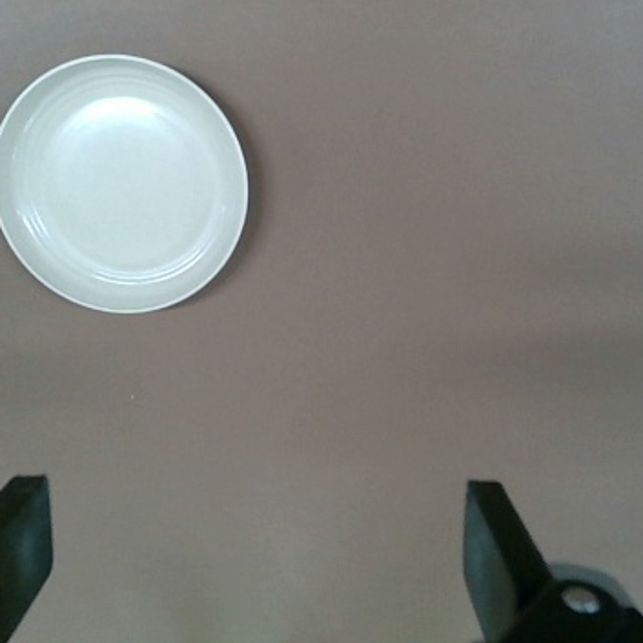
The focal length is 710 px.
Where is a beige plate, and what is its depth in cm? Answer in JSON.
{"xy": [121, 183], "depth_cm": 55.4}
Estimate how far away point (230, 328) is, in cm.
58.1
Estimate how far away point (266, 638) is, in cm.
64.4
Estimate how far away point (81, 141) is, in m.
0.548
